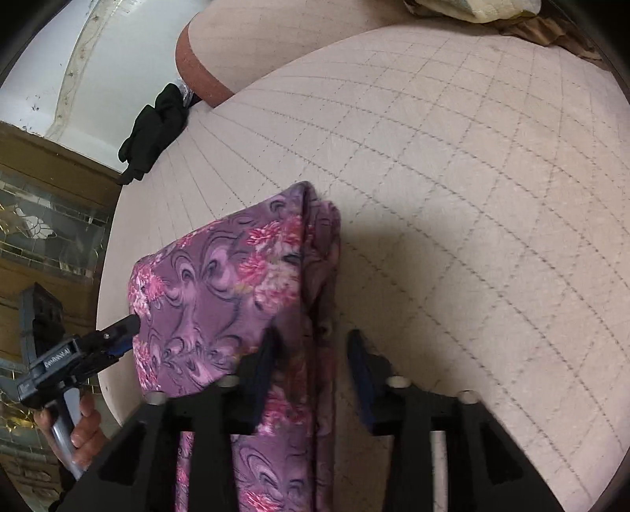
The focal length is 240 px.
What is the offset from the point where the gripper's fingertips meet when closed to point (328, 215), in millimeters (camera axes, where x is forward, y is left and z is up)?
(12, -10, 69)

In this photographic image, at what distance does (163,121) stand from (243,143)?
325 millimetres

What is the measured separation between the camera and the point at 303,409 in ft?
0.333

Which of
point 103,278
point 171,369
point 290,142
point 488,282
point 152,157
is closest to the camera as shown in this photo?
point 488,282

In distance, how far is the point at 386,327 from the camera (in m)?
0.121

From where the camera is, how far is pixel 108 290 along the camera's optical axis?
46.7 cm

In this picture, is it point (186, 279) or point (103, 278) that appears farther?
point (103, 278)

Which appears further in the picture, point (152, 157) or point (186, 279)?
point (152, 157)

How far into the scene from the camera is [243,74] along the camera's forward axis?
0.328 m

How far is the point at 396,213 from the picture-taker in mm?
133

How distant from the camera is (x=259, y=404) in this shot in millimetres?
74

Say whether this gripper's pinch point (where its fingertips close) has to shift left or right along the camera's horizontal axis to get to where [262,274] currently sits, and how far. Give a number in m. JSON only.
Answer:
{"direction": "left", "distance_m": 0.025}

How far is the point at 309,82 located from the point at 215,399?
31.7 cm

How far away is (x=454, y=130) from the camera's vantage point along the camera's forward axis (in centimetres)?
12.2

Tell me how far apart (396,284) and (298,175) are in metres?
0.118

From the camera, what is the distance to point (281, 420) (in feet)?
0.329

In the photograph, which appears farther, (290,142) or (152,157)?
(152,157)

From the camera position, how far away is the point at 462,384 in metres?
0.091

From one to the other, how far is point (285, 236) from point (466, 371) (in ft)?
0.369

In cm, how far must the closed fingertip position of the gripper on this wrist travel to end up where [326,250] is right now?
4.8

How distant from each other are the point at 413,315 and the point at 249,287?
0.283 ft

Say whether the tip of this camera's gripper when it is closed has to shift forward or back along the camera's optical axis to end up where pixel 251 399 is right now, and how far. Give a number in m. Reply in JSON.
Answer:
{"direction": "back", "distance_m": 0.057}

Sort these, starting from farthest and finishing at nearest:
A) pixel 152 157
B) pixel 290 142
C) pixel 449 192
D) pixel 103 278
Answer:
pixel 103 278 → pixel 152 157 → pixel 290 142 → pixel 449 192

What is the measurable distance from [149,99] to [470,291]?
3.517 ft

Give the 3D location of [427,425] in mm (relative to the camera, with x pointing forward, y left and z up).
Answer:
(54, -34, -45)

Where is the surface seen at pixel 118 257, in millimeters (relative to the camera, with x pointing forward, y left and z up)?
(457, 474, 33)

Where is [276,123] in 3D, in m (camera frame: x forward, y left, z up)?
(0.230, 0.038, 0.162)
